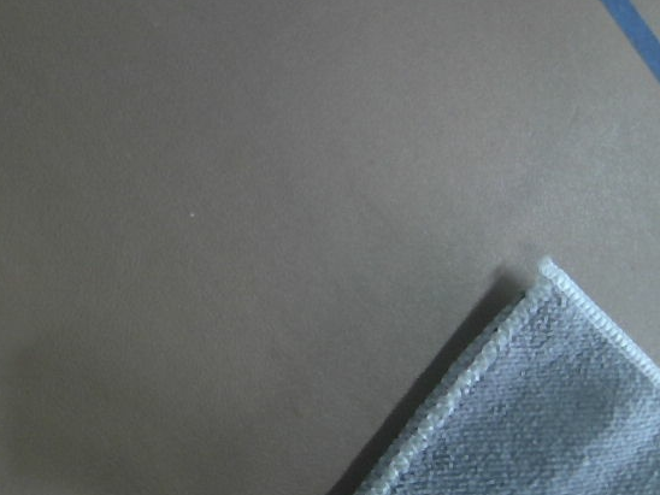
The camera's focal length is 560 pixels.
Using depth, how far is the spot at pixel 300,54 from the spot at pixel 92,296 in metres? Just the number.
0.089
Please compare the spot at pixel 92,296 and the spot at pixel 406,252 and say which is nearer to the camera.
spot at pixel 92,296
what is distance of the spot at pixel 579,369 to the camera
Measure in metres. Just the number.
0.180
